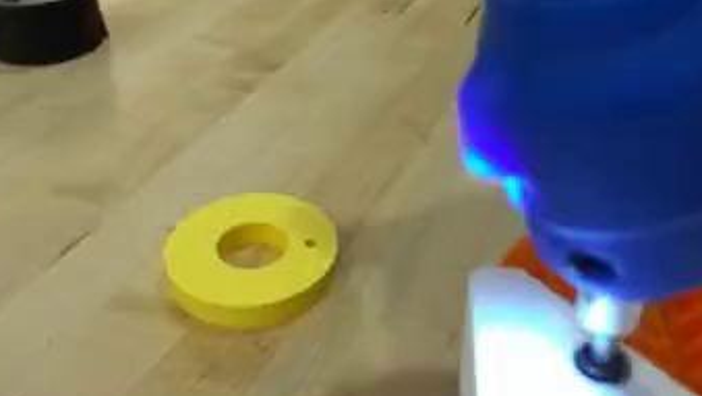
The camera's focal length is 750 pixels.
Pick the farther one: point [698, 195] or point [30, 280].
Point [30, 280] is the more distant one.
Given 48 mm, is point [680, 63] nearer the camera than that?
no
How far does the camera sit from point [166, 38] in mm?
It's 628 mm away.
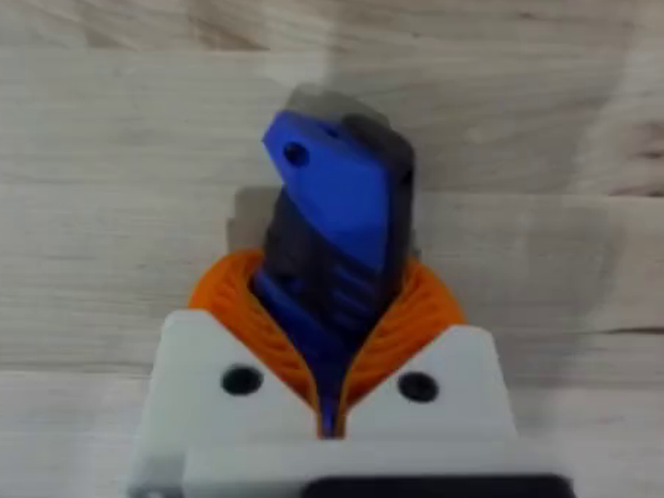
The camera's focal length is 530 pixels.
Pick the farther one: point [495, 59] or point [146, 278].
Point [146, 278] is the more distant one.
Given 100 mm, is point [80, 152] nearer the camera than that?
no
How far does the camera sit from point [149, 175] in mm?
It's 185 mm away.
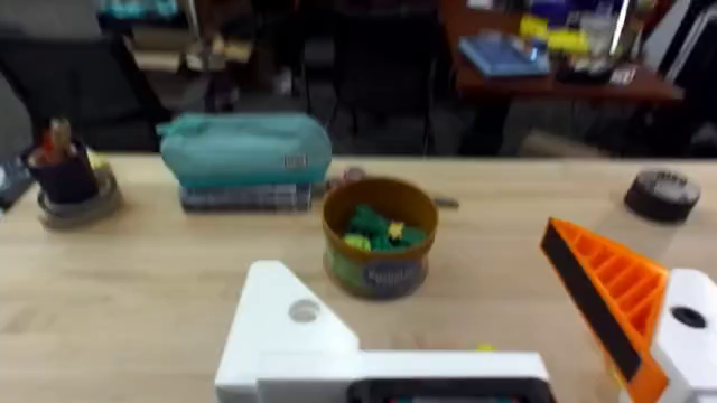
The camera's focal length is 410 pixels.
Pick the farther one: point [701, 181] or point [82, 359].
Point [701, 181] is the more distant one.
Given 1200 mm, is point [124, 21] nearer the camera than that?
no
How far does the camera sit from point [307, 91] in mm?
It's 2565 mm away.
